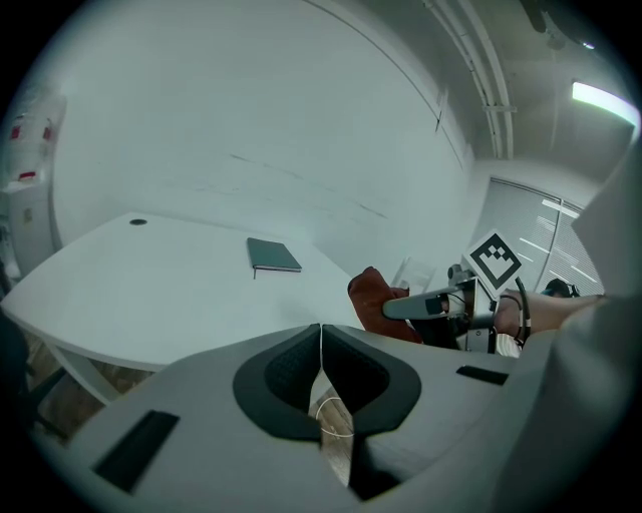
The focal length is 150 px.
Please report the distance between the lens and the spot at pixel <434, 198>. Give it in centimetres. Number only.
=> 132.0
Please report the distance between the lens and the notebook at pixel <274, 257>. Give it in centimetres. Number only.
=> 49.2
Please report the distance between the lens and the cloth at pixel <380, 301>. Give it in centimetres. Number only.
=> 20.6
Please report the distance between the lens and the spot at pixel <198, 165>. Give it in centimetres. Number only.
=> 46.8
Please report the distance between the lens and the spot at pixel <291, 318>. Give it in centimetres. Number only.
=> 28.2
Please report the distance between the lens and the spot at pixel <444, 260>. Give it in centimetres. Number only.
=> 190.4
